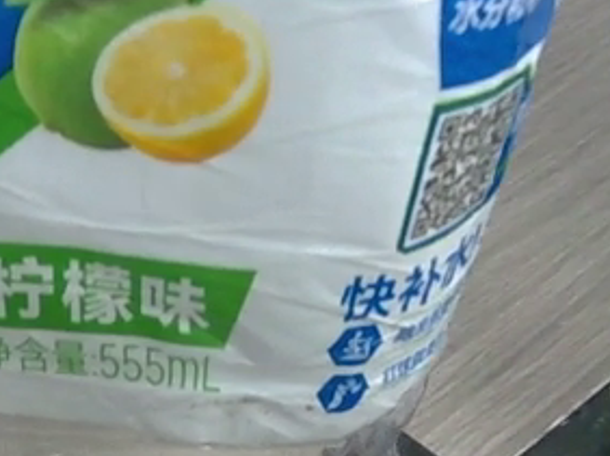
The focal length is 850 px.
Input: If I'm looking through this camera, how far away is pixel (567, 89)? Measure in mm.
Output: 427 millimeters.
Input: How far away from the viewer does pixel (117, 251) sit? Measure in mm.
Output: 70 millimeters.
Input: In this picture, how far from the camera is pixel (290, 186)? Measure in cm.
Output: 6.9 centimeters.
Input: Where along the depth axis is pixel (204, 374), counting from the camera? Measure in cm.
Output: 7.9 centimeters.
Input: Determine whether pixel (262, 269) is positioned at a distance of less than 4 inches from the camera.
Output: Yes.
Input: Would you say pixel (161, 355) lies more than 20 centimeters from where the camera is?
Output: No.
